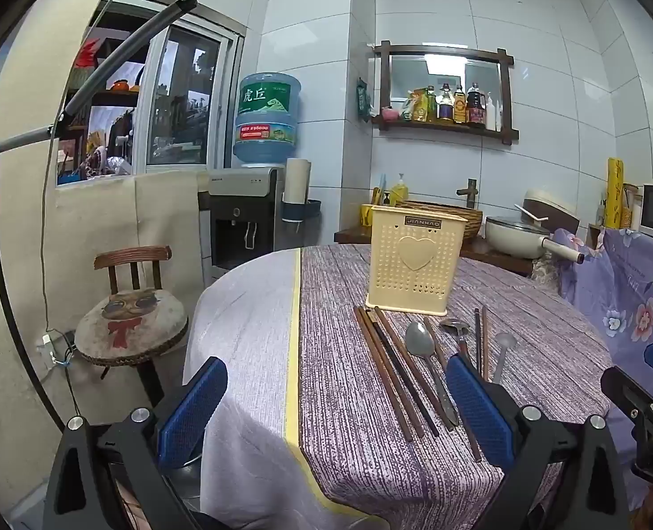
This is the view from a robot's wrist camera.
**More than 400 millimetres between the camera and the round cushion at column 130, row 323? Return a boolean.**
True

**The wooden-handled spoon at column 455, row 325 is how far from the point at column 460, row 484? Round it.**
24 centimetres.

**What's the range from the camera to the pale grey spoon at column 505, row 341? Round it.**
31 centimetres.

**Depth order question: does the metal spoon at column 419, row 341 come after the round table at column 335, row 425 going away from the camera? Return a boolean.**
True

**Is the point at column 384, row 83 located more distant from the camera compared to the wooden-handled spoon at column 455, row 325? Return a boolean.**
True

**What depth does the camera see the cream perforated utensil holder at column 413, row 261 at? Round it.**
39 centimetres.

